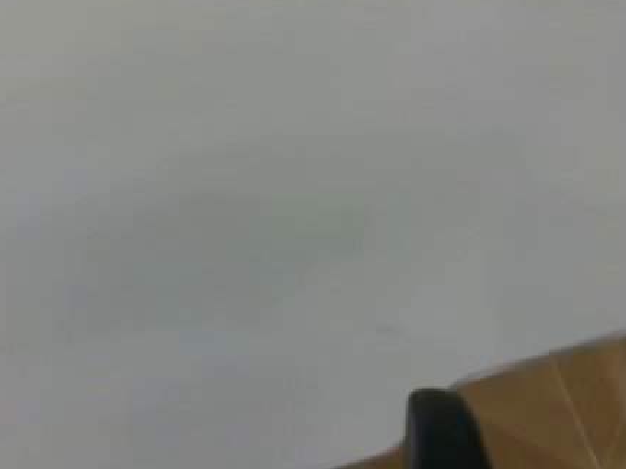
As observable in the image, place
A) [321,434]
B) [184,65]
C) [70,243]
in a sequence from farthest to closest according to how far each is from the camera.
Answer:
[184,65] > [70,243] > [321,434]

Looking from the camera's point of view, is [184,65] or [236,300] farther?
[184,65]

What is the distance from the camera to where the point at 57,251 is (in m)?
0.482

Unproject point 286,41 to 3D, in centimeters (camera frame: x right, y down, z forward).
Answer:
(-1.6, -11.5, 53.1)

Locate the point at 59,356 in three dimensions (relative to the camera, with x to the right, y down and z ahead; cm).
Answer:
(-13.3, 6.4, 46.0)

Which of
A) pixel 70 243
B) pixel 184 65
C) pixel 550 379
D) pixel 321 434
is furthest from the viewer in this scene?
pixel 550 379

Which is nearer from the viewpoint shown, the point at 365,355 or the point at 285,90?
the point at 365,355

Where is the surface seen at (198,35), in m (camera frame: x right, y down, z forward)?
(-0.069, -0.119, 0.532)

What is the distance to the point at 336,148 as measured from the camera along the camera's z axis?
1.659 feet

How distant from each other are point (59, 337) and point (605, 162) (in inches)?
12.33

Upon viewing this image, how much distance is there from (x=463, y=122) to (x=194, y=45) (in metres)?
0.165

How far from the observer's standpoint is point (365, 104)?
1.693 feet

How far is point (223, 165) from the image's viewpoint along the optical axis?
50.2 cm

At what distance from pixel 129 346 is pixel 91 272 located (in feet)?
0.155

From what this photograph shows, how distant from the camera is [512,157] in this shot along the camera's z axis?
1.655 feet

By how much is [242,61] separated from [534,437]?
41.95 inches

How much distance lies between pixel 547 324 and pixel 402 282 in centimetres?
7.8

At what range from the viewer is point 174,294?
0.473m

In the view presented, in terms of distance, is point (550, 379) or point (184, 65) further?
point (550, 379)

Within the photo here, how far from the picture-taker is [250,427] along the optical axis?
1.468 ft

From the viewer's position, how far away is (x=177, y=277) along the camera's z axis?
0.477m

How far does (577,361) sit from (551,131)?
3.429 feet

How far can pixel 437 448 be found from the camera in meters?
0.106
